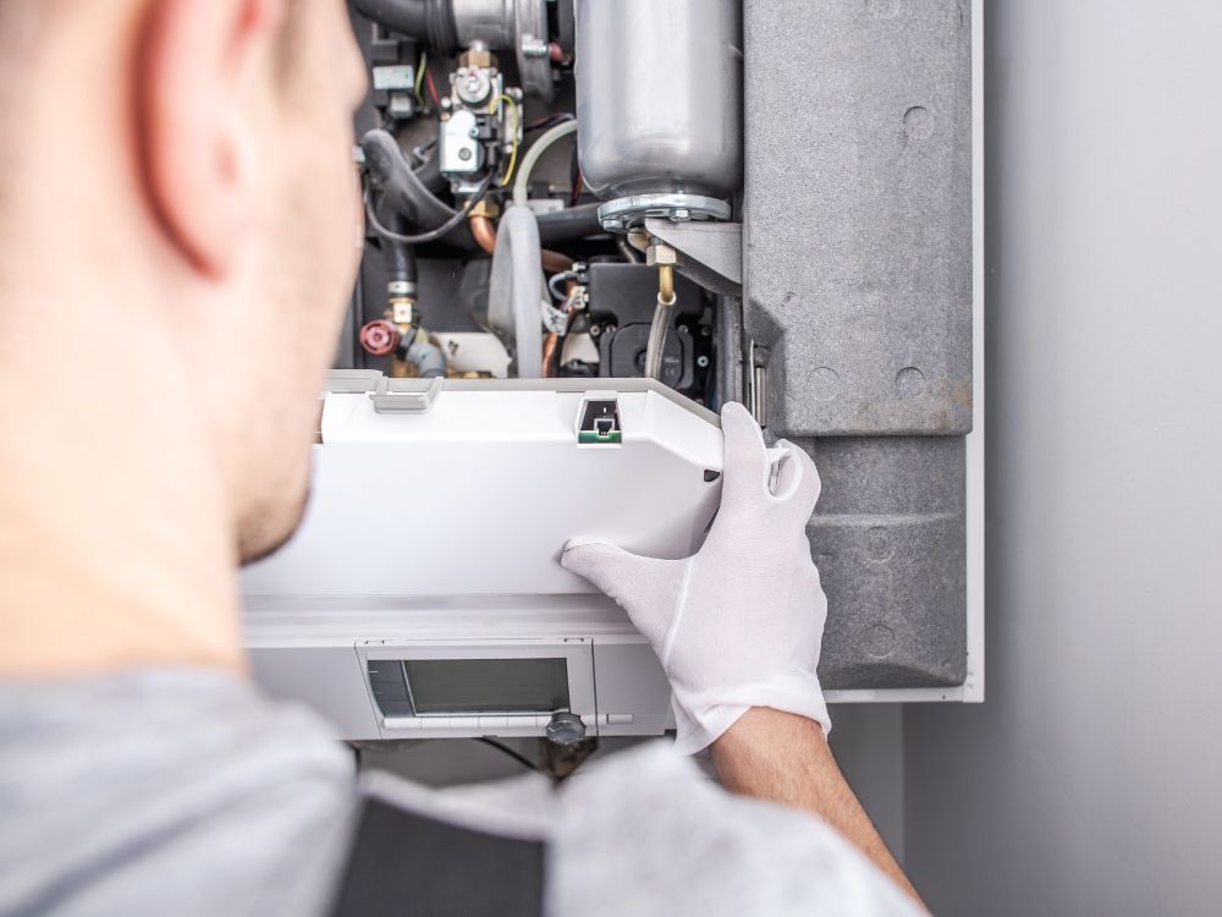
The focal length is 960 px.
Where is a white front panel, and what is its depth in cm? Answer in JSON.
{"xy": [491, 494], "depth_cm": 48.7}
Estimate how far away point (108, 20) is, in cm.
24.2
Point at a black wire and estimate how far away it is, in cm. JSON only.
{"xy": [430, 232], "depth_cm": 73.7}
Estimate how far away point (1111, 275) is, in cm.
50.0
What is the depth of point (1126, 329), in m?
0.489
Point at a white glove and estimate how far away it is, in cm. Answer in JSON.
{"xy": [732, 594], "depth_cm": 51.7}
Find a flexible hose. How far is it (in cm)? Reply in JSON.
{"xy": [518, 289], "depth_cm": 62.8}
